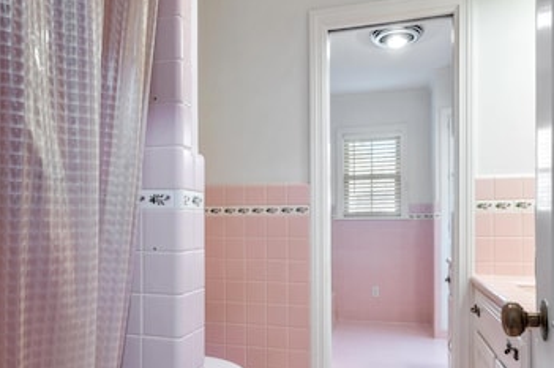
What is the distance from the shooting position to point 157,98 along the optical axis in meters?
1.14

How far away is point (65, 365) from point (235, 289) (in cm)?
143

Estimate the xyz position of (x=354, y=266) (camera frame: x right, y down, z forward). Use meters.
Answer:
(0.82, 0.89, 4.55)

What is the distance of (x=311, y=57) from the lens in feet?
7.21

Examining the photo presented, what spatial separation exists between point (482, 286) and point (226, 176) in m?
1.32

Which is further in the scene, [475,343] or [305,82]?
[305,82]

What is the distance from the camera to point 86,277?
2.81 feet

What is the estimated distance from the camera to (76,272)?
838 mm

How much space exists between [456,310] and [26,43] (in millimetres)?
1936

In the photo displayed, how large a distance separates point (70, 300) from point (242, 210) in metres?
1.45

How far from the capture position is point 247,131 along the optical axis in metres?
2.28

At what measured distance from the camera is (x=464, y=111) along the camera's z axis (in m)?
2.03

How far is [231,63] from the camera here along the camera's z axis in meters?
2.32

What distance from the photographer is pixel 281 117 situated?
223cm

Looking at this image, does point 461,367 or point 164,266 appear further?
point 461,367

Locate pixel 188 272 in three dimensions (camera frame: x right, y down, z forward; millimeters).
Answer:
(-230, 231, 1095)

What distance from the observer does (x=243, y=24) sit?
233cm

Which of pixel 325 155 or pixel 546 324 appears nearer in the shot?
pixel 546 324

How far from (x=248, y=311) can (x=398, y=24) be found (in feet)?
5.22

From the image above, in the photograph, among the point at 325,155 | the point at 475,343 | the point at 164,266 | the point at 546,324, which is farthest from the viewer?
the point at 325,155

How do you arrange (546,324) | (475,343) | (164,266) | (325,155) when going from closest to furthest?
(546,324), (164,266), (475,343), (325,155)

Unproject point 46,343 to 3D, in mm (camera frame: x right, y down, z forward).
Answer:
(-438, 304, 784)

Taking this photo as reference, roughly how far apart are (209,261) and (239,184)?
17.3 inches
